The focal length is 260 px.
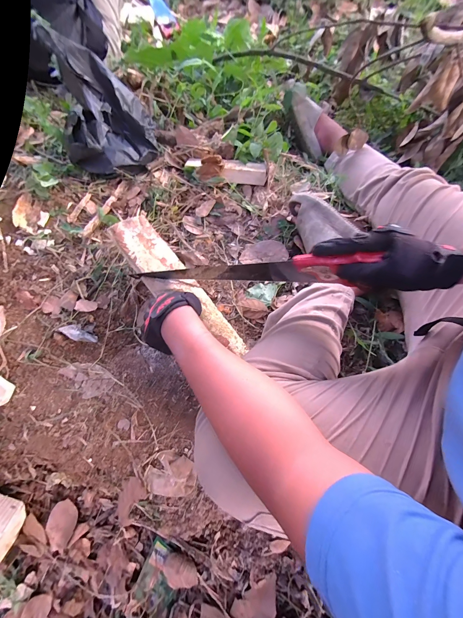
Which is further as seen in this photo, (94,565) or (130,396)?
(94,565)

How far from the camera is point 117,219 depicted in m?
0.660

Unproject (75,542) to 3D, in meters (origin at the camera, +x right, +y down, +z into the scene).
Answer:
(-0.350, 0.523, 0.577)

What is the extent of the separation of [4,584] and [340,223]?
106.9cm

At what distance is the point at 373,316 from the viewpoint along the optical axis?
1.865 ft

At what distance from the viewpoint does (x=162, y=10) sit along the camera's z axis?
145.2cm

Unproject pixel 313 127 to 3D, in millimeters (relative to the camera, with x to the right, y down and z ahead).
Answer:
(270, -597, 848)

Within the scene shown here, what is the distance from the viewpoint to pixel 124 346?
1.799 ft

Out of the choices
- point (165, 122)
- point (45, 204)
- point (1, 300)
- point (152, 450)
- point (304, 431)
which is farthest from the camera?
point (165, 122)

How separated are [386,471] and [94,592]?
2.151ft

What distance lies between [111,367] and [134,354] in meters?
0.050

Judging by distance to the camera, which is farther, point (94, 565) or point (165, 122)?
point (165, 122)

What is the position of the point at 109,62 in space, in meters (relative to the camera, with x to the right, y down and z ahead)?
(-0.414, -0.835, 0.872)

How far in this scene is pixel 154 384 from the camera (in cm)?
53.3

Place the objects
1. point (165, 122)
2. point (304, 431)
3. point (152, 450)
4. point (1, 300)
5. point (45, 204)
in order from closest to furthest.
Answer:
point (304, 431)
point (152, 450)
point (1, 300)
point (45, 204)
point (165, 122)

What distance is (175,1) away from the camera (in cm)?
152.9

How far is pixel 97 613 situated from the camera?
55.1 centimetres

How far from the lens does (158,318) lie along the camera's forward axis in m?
0.358

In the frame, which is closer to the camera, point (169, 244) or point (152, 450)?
point (152, 450)

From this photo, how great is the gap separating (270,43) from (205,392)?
6.088 feet

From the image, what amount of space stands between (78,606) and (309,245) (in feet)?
3.148

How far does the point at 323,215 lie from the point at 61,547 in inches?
37.73

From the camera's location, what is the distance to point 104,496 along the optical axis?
574 millimetres
